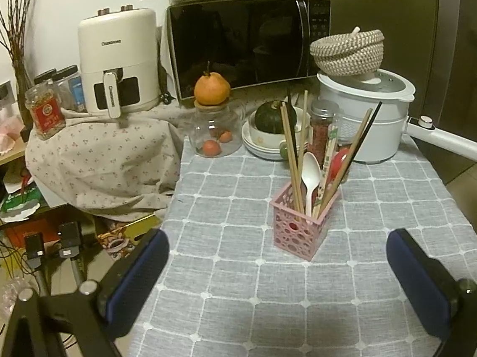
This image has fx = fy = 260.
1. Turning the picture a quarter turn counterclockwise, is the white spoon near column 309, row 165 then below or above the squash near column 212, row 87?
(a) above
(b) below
a
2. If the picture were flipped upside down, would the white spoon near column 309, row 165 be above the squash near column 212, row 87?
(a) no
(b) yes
b
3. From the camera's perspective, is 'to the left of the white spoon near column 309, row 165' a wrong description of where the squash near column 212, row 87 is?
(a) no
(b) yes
a
